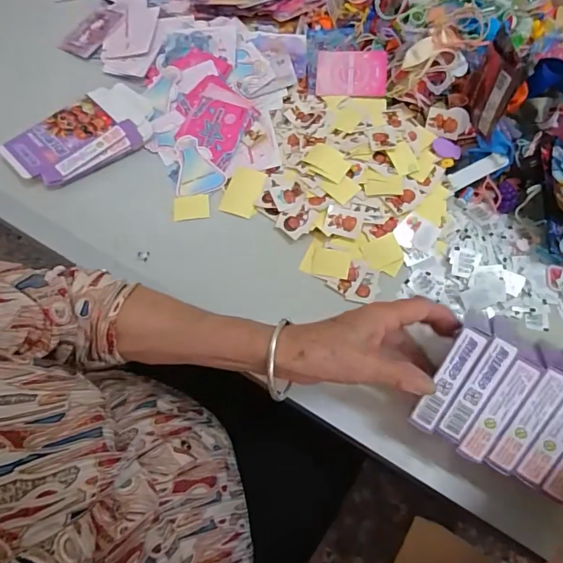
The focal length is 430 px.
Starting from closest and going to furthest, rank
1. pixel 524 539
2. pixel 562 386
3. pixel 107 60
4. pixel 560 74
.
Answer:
pixel 562 386 < pixel 524 539 < pixel 560 74 < pixel 107 60

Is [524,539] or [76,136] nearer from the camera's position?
[524,539]

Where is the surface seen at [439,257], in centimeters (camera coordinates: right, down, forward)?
(17.3, -2.8, 44.8)

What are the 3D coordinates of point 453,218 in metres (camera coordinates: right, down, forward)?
(0.196, -0.073, 0.461)

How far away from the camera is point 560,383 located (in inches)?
11.40

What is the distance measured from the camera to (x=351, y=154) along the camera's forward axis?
0.474 meters

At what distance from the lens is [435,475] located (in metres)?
0.375

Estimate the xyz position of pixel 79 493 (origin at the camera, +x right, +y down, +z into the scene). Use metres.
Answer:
(-0.118, 0.125, 0.275)

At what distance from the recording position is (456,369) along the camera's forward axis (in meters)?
0.314

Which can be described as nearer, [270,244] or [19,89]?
[270,244]

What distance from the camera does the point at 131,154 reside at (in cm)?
52.0

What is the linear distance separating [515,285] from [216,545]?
0.378 metres

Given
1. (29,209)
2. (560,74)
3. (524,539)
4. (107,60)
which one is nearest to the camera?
(524,539)

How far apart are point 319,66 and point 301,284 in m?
0.285

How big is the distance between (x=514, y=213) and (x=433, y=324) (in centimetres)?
20.2

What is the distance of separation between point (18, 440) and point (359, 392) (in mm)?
270

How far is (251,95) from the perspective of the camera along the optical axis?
534 mm

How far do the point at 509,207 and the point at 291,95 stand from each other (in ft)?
0.967

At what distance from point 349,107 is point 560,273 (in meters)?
0.304

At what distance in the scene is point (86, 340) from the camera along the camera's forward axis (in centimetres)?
37.4

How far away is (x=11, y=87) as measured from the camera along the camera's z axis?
0.609 meters

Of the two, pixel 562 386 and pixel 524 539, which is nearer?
pixel 562 386

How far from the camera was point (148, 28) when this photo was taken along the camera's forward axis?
577mm
